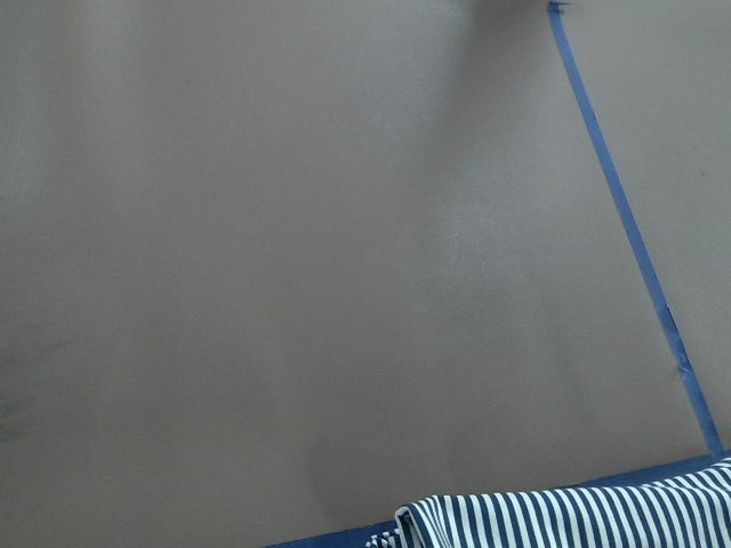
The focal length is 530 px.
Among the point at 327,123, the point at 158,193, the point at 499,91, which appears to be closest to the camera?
the point at 158,193

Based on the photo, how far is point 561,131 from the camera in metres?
0.379

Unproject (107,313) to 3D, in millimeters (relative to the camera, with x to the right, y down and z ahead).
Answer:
(-141, 20, 290)

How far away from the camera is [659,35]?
0.429 metres

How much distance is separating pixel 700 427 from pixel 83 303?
0.363m

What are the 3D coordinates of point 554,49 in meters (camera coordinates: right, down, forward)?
(0.144, -0.174, 0.406)

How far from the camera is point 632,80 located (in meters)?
0.407

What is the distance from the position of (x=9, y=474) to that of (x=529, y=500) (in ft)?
0.842

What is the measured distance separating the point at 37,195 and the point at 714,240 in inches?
17.16

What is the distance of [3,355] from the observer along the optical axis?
275 millimetres

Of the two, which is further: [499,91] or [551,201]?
[499,91]

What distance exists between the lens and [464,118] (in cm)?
37.1

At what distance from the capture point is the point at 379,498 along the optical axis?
276mm

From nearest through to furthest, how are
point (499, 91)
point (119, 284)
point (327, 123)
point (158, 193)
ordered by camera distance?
point (119, 284), point (158, 193), point (327, 123), point (499, 91)

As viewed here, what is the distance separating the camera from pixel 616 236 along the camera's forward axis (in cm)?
35.4

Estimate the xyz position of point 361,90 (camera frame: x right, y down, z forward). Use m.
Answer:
(-0.003, -0.129, 0.367)

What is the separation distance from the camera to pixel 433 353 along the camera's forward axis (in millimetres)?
308

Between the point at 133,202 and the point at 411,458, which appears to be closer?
the point at 411,458

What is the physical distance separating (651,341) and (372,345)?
6.94 inches

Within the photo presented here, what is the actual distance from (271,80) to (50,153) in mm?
144

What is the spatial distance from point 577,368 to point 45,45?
0.394m

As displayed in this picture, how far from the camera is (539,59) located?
40.1 cm

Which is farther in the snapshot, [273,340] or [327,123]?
[327,123]
